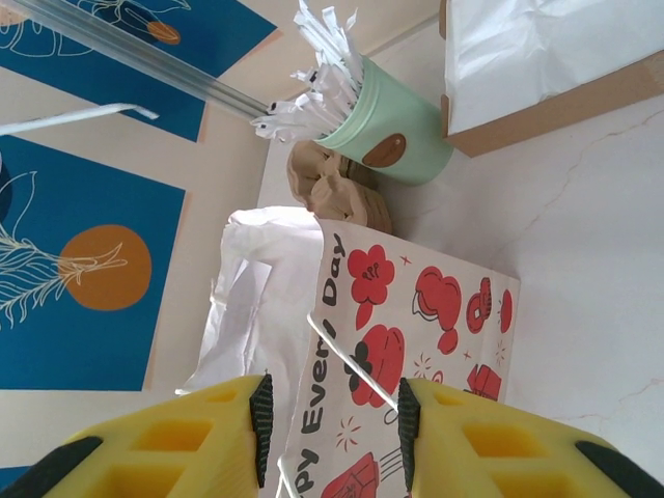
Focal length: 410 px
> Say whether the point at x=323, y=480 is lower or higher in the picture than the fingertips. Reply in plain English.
The point at x=323, y=480 is lower in the picture.
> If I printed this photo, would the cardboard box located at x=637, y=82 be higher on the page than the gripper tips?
Yes.
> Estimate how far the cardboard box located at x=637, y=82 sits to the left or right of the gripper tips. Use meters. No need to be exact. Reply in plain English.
Compared with the fingertips, the cardboard box located at x=637, y=82 sits off to the side by 0.25 m right.
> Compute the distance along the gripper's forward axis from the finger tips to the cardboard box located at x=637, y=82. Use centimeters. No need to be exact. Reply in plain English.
The axial distance from the jaws to the cardboard box located at x=637, y=82 is 29 cm.
